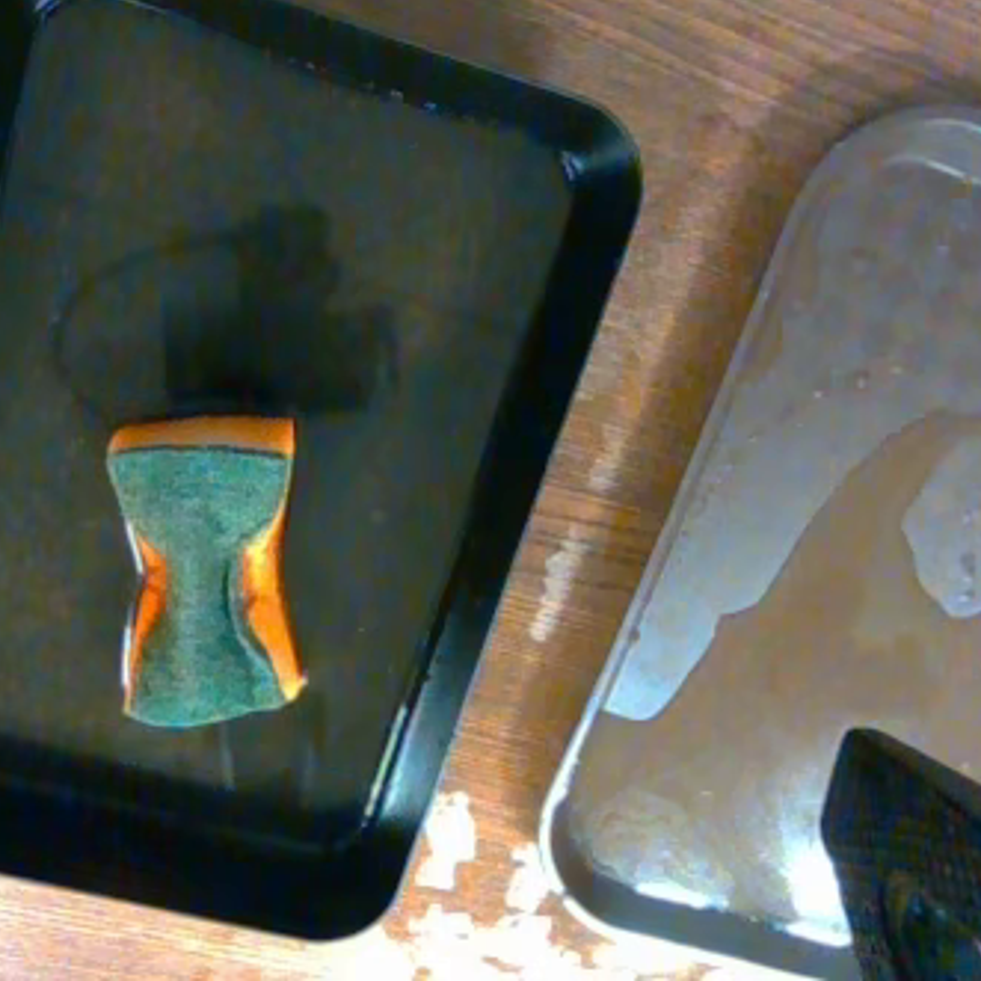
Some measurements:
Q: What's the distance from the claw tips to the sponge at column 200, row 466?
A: Roughly 0.193m
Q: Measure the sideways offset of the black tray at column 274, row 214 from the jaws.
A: 0.026m left
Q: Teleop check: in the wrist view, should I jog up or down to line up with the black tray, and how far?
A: 0.006m up
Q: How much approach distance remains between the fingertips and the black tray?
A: Roughly 0.231m
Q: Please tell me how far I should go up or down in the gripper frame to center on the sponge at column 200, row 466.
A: 0.056m down
